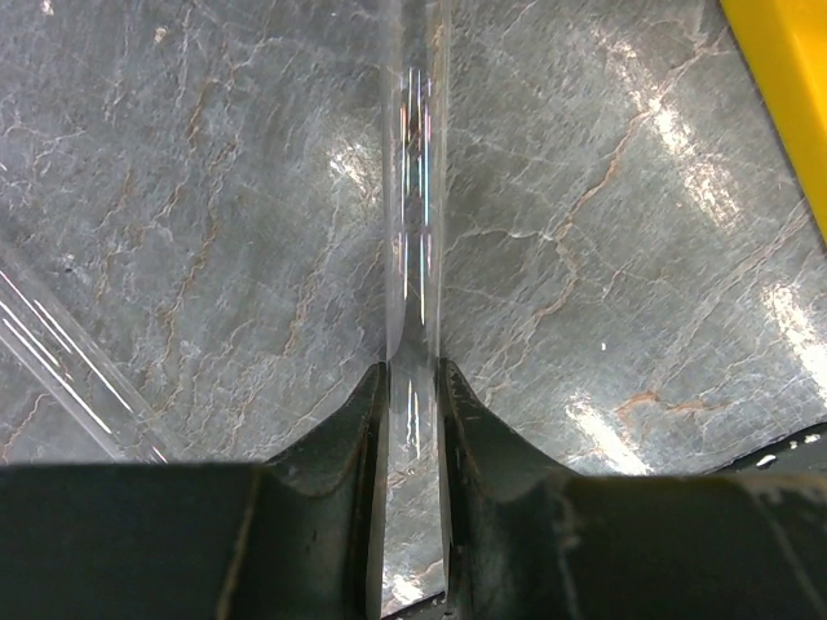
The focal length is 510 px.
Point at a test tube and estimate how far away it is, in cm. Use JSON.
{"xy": [418, 25], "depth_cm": 11.1}
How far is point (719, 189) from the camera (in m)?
0.123
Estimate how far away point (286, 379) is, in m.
0.160
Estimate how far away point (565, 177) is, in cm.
12.4
